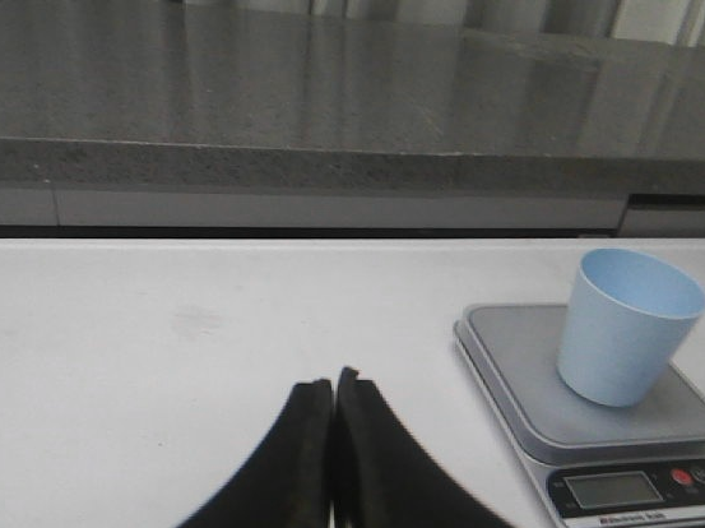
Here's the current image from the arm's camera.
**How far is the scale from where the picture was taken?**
Approx. 38.4 cm

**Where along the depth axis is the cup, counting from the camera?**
Approx. 36.8 cm

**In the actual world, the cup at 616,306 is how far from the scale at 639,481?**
Approx. 11.0 cm

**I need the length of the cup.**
Approx. 10.3 cm

